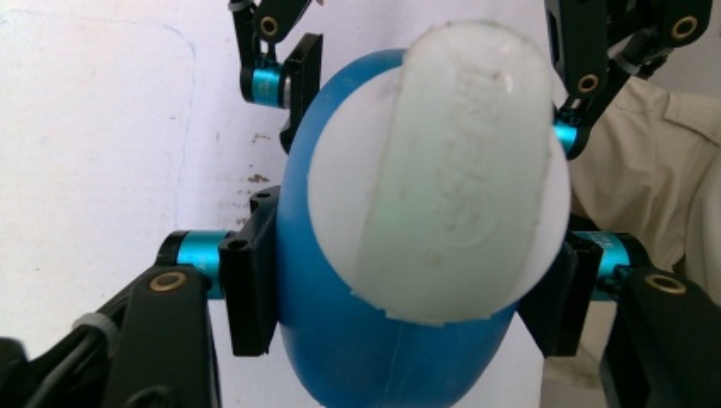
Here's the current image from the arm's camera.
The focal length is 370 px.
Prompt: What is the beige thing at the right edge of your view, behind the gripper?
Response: It's beige clothing that someone is wearing.

Prompt: which one is more distant point column 153, row 359 or point column 597, row 255
Response: point column 597, row 255

Prompt: What's the depth of point column 516, row 254 in this frame?
Response: 65 mm

Prompt: Ranking the white cap @ column 442, row 160 and point column 568, row 247 by distance from the camera, which comes out farther?
Response: point column 568, row 247

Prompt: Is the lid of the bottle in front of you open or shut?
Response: Shut

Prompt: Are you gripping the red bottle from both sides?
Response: I'm gripping a bottle from both sides, but it's blue, not red.

